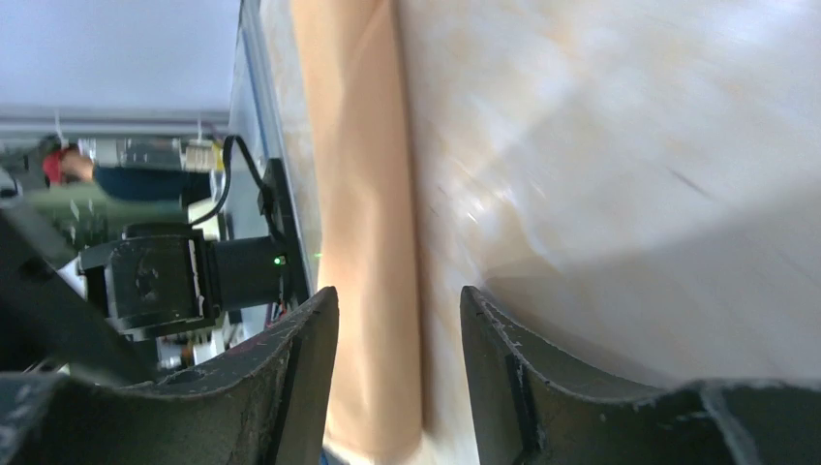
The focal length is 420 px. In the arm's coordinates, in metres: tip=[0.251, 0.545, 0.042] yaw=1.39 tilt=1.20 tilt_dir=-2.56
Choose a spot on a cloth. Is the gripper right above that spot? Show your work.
Cloth: pixel (343, 29)
Going straight down, the gripper lands at: (453, 285)
Error right in the image ≈ -0.045 m
Error up in the image ≈ 0.102 m
Image right, in the arm's axes = (cos(yaw), sin(yaw)) = (cos(1.39), sin(1.39)) = (0.180, 0.984)
Image up, in the arm's axes = (-sin(yaw), cos(yaw)) = (-0.984, 0.180)
Move = error right * image right + error up * image up = -0.045 * (0.180, 0.984) + 0.102 * (-0.984, 0.180) = (-0.108, -0.026) m
Target = tip + move = (0.251, 0.545) + (-0.108, -0.026) = (0.143, 0.519) m
Distance to move = sqrt((-0.108)^2 + (-0.026)^2) = 0.111 m
Lined up (within 0.02 m)? 0.111 >= 0.02, so no
